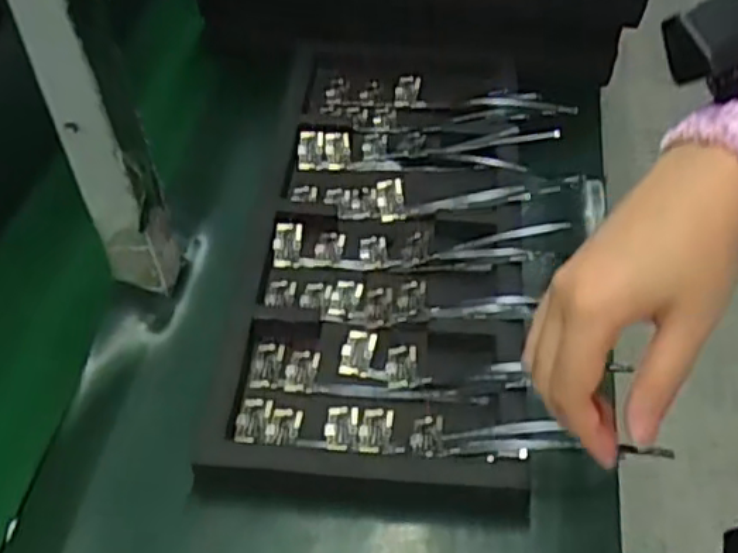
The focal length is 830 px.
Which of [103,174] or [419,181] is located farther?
[419,181]

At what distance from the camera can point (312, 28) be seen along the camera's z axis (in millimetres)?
860

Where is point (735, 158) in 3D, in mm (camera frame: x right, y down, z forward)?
(152, -49, 342)

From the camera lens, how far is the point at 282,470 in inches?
21.34

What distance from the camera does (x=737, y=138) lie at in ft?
1.124

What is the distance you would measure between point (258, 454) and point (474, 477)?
0.464 ft

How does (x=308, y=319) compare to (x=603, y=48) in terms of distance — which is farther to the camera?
(x=603, y=48)

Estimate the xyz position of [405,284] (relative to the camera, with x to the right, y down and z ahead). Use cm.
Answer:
(3.0, 0.6, 67.4)

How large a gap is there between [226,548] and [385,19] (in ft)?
1.822

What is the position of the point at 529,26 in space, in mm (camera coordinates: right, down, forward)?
(161, -251, 831)

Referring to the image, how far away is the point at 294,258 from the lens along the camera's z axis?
690 mm

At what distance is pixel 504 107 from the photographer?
2.668 ft

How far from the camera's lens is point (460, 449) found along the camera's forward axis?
0.555m

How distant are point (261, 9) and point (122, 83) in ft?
1.051

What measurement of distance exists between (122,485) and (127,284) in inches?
6.63

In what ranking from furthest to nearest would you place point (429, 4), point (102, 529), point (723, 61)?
point (429, 4), point (102, 529), point (723, 61)

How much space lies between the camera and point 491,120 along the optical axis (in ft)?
2.632

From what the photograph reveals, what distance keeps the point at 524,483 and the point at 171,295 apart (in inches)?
12.52

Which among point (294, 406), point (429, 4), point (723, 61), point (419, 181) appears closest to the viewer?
point (723, 61)

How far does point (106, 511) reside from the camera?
0.550m

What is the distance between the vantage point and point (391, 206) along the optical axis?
73.1cm

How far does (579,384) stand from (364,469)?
222 millimetres

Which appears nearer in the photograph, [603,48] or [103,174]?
[103,174]
